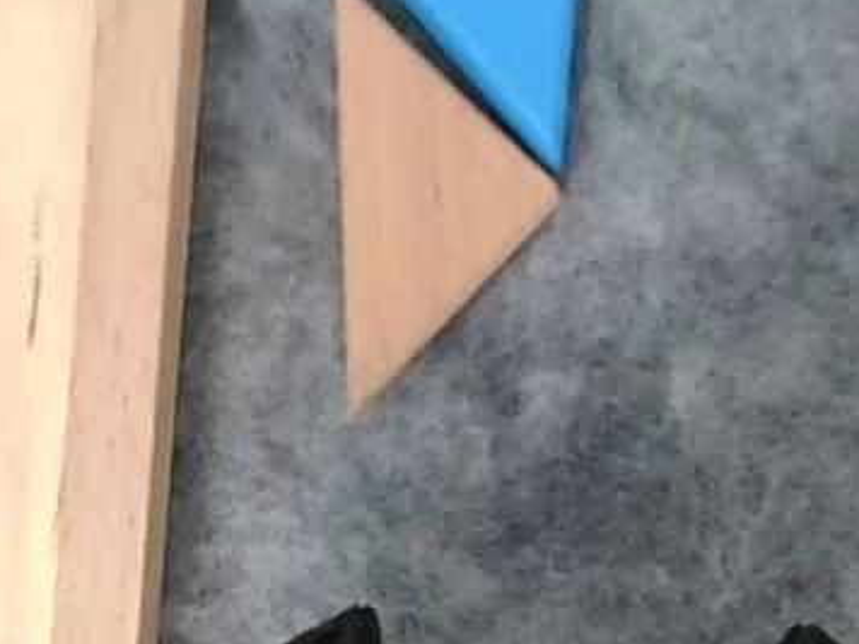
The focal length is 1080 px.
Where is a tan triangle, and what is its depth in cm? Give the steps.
Location: (447, 196)
Edge pixels: (343, 196), (558, 189)
Size in the image = sqrt((558 - 343)^2 + (196 - 189)^2) = 215 px
Actual size: about 2.4 cm
Distance from the camera = focal length * actual size / size in the image = 1080 * 2.4 / 215 = 12.1 cm
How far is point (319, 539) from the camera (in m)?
0.133
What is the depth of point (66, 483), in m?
0.122
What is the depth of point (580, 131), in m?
0.129
